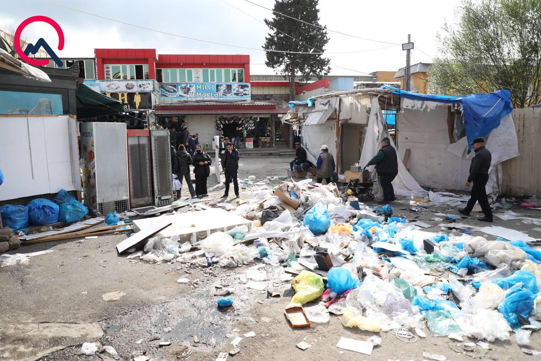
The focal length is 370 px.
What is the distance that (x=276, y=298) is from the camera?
14.4ft

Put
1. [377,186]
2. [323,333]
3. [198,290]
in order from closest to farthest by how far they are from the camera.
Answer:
[323,333] → [198,290] → [377,186]

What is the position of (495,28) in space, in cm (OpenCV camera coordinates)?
(913, -616, 1511)

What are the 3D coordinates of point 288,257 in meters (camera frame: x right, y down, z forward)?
(0.26, 1.15, 5.59)

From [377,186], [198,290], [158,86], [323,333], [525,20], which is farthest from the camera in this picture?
[158,86]

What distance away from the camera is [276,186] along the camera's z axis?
12.4 m

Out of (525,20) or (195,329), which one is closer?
(195,329)

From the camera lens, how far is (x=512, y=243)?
564cm

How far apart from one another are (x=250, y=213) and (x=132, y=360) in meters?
4.76

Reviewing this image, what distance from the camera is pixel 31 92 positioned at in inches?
313

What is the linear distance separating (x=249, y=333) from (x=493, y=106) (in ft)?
29.2

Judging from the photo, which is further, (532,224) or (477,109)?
(477,109)

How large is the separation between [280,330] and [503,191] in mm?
8967

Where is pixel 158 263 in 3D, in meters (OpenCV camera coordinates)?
(-1.67, 1.24, 5.55)

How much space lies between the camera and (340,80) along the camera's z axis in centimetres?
2855

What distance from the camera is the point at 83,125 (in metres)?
8.77

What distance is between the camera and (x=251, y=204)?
8430 mm

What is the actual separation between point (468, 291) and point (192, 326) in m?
3.06

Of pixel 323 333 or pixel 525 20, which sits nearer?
pixel 323 333

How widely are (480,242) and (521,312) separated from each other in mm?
1671

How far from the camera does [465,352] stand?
10.7ft

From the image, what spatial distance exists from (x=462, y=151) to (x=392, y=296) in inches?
329

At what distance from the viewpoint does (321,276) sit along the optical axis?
489cm
